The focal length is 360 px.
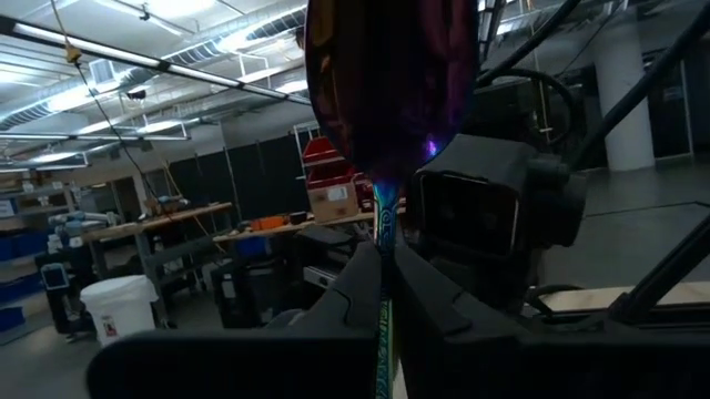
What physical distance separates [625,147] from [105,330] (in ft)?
20.412

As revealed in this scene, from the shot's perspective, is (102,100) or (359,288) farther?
(102,100)

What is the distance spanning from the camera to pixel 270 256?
9.820 feet

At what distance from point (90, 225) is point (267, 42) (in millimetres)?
2968

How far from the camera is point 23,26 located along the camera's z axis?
2.819 m

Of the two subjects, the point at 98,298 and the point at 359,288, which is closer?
the point at 359,288

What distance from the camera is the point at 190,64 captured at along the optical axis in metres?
4.247

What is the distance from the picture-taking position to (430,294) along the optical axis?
0.073 m

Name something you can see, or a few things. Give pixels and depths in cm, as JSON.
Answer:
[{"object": "purple spoon", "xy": [387, 77], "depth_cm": 8.6}]

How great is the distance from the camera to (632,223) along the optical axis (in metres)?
3.301

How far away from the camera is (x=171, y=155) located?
194.38 inches

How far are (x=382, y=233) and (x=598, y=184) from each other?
598.4 centimetres

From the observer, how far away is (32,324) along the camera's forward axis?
3.881 m

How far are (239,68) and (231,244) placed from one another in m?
2.606

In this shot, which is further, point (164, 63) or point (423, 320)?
point (164, 63)

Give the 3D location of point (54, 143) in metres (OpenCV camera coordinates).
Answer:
(-4.138, -0.810, 4.860)

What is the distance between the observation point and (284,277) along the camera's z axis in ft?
9.148

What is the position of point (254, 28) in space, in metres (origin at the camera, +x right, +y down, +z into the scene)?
(-1.119, -1.902, 3.888)
